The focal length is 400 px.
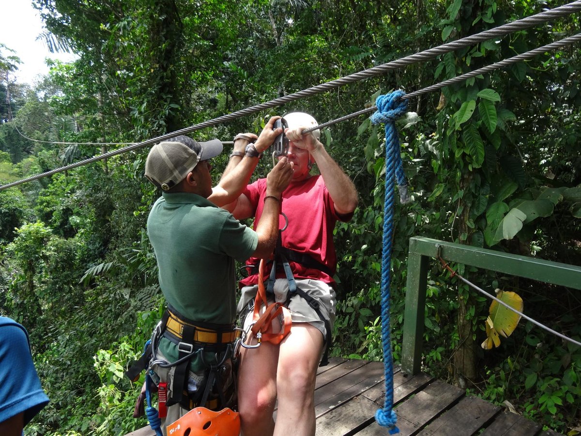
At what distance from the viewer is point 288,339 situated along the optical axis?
70.2 inches

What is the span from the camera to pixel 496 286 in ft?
9.25

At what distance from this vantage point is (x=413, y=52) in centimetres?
401

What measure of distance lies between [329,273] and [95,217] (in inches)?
483

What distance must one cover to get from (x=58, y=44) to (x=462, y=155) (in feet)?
36.7

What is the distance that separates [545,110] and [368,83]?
7.93 ft

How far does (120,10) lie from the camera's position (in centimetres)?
867

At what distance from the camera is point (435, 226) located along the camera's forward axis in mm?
3023

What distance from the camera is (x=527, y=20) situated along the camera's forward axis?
1.12m

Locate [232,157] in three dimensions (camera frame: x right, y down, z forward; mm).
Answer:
(-314, -324, 2143)

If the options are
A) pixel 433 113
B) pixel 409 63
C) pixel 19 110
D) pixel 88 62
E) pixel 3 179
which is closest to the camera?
pixel 409 63

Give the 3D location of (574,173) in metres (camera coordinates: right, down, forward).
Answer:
(2.20, -0.35, 3.09)

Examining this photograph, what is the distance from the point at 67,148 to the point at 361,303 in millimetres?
13269

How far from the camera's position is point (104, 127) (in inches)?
464

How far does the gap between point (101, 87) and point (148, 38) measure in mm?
5700

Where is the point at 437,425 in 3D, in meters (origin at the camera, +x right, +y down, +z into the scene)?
(0.75, 1.06, 2.04)

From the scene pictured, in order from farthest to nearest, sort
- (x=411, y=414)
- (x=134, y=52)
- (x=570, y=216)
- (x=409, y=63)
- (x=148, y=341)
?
(x=134, y=52) → (x=570, y=216) → (x=411, y=414) → (x=148, y=341) → (x=409, y=63)

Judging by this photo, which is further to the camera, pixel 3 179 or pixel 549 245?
pixel 3 179

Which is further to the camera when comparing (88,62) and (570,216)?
(88,62)

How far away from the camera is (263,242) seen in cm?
162

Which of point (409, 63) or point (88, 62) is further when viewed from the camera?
point (88, 62)

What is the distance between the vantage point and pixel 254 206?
228 centimetres

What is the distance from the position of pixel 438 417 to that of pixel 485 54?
2.08 metres
